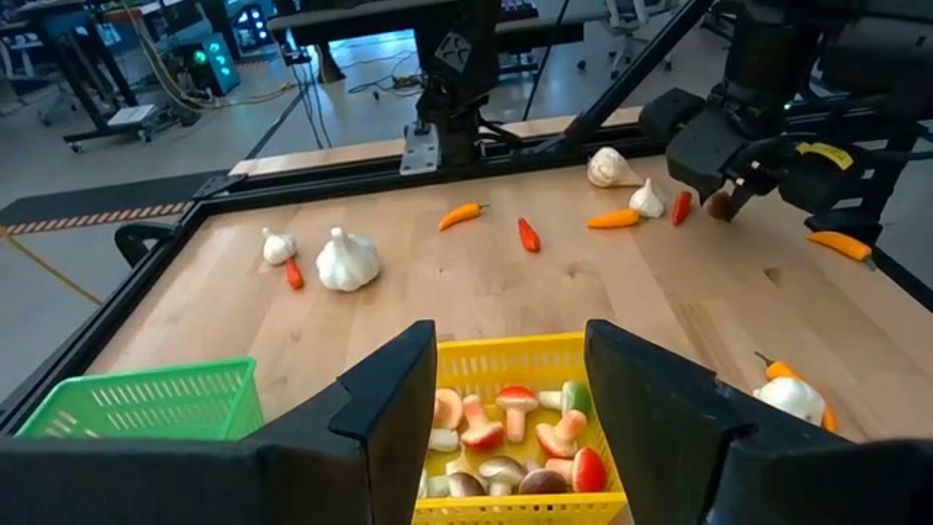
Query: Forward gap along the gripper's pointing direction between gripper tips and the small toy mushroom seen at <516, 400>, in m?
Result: 0.170 m.
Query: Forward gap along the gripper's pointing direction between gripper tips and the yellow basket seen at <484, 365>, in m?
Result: 0.187 m.
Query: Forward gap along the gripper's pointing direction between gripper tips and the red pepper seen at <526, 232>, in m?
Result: 0.388 m.
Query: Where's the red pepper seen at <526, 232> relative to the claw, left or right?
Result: Right.
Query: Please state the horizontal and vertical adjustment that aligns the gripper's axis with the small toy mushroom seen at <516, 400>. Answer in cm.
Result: 2.0 cm to the right; 13.6 cm down.
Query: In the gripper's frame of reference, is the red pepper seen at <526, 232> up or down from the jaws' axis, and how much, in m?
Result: 0.082 m down.
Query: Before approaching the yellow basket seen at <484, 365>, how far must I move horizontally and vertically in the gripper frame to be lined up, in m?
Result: 0.001 m to the left; 0.120 m down.
